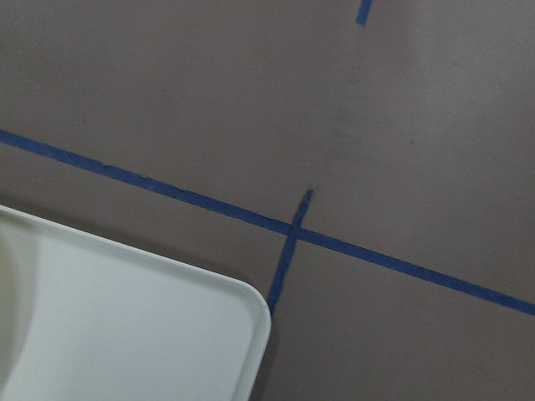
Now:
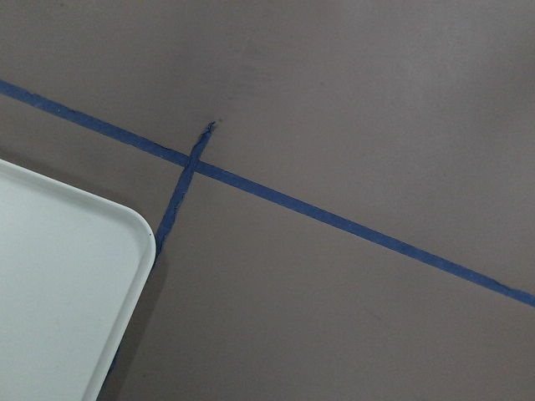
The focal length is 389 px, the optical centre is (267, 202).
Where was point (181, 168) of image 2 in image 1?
[285, 236]
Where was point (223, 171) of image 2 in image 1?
[324, 237]
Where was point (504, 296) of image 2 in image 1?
out of view
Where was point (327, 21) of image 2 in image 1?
[409, 80]
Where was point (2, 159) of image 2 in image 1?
[125, 244]
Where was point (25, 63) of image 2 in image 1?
[135, 149]
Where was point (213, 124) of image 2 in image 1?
[311, 191]
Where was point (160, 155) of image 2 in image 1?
[264, 226]
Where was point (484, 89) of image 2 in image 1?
out of view
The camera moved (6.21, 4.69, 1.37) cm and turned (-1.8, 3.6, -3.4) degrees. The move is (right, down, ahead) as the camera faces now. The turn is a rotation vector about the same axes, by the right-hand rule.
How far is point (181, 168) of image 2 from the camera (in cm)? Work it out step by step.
In image 1: (285, 236)
Lens distortion: small
With the camera's turn undone = (285, 236) rotated by (1.8, -3.6, 3.4) degrees = (259, 224)
Disparity in x = 259 - 181 = 78 px
Pixels from centre = 259 - 267 = -8 px
Depth = (focal length * move right - pixels from centre * move ahead) / disparity = (389 * 6.21 - (-8) * 1.37) / 78 = (2415.69 - (-10.96)) / 78 = 2426.65 / 78 = 31.1 cm
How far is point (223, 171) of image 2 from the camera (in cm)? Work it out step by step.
In image 1: (324, 237)
Lens distortion: small
With the camera's turn undone = (324, 237) rotated by (1.8, -3.6, 3.4) degrees = (297, 227)
Disparity in x = 297 - 223 = 74 px
Pixels from centre = 297 - 267 = 30 px
Depth = (focal length * move right - pixels from centre * move ahead) / disparity = (389 * 6.21 - 30 * 1.37) / 74 = (2415.69 - 41.1) / 74 = 2374.59 / 74 = 32.1 cm
